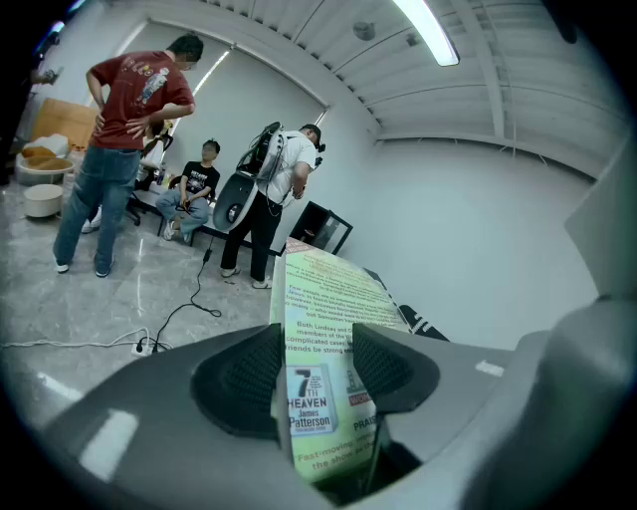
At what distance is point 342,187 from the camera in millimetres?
2400

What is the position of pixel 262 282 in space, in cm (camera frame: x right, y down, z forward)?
(-55.3, 32.8, 144.0)

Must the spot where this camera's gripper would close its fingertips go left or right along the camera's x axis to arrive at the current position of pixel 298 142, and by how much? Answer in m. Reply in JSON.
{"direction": "left", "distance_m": 0.147}

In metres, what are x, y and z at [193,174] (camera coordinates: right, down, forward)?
(-1.319, -0.798, 1.236)

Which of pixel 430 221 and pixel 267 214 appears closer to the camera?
pixel 267 214

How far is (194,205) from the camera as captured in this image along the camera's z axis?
1.16 metres

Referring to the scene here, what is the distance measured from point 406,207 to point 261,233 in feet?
5.38

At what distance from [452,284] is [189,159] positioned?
3.27m

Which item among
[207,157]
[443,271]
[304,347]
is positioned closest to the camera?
[304,347]

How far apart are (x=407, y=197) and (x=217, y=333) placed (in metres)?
2.27

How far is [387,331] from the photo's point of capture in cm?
7.4

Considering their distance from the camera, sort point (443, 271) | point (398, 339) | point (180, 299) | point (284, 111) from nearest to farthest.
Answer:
point (398, 339) → point (180, 299) → point (443, 271) → point (284, 111)

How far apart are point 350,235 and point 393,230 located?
646 mm

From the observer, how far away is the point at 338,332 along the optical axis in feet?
0.34

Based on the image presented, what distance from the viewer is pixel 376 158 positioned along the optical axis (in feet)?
7.43

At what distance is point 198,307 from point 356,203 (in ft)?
7.62

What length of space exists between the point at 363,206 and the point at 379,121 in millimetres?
1565

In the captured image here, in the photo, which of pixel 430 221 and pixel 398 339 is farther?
pixel 430 221

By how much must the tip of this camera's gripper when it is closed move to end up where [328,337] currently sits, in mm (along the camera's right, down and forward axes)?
(0, 9, -11)

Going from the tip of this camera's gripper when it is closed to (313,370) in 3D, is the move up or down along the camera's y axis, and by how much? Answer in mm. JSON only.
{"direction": "down", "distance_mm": 19}

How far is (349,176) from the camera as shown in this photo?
93.17 inches

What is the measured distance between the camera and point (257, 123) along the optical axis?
5.320 feet

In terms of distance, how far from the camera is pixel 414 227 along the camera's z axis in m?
1.49

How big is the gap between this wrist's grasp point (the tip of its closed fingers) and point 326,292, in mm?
21

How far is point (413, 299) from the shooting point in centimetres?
126.7

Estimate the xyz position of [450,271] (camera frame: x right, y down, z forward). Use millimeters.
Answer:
(1194, 196, 1091)

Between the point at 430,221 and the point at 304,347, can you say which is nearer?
the point at 304,347
